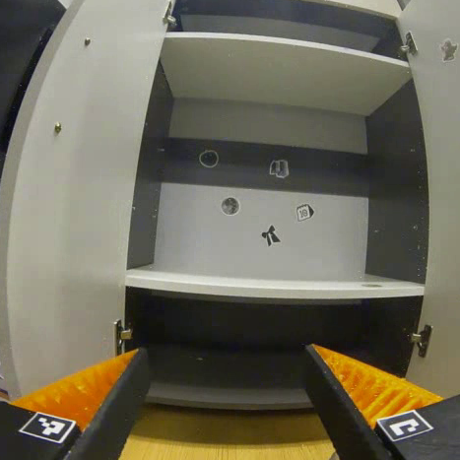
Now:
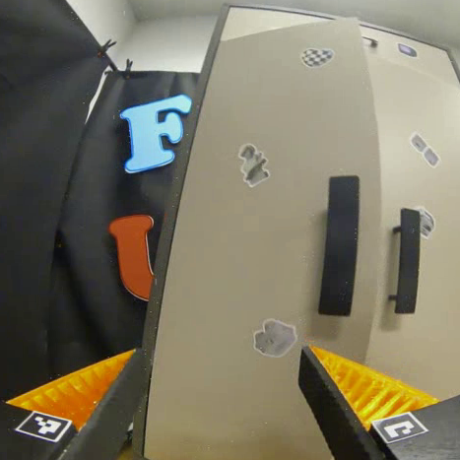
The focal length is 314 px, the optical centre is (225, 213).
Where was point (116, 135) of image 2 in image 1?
hidden
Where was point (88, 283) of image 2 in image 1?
hidden
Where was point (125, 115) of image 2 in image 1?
hidden
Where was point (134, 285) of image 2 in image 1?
hidden
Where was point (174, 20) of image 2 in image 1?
out of view
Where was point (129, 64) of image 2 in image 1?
hidden
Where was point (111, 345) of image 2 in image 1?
hidden
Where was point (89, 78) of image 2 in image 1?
hidden
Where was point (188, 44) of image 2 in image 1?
hidden
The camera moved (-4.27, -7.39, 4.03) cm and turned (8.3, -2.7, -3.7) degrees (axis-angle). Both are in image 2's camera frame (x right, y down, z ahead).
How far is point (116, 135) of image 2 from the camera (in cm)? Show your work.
Match in image 1: hidden, so can't triangulate
Depth ≈ 105.0 cm
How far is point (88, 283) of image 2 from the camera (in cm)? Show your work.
Match in image 1: hidden, so can't triangulate
Depth ≈ 88.3 cm
